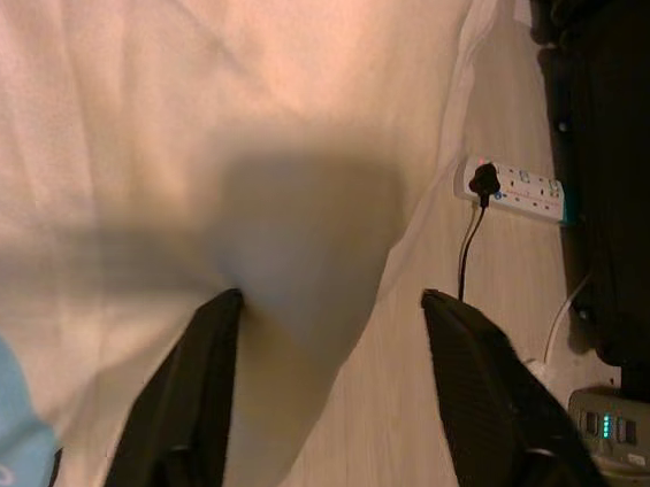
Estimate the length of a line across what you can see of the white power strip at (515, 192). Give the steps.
Actual span ≈ 6.2 cm
Edge pixels: (511, 210), (522, 170)
Apparent span = sqrt((522 - 511)^2 + (210 - 170)^2) = 41 px
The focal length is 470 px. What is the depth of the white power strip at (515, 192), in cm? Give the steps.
Depth = focal length * actual span / apparent span = 470 * 6.2 / 41 = 71.1 cm
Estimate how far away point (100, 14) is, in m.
0.090
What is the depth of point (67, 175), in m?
0.096
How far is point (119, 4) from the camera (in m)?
0.091
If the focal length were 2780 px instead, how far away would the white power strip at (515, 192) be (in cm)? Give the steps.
Depth = focal length * actual span / apparent span = 2780 * 6.2 / 41 = 420.4 cm
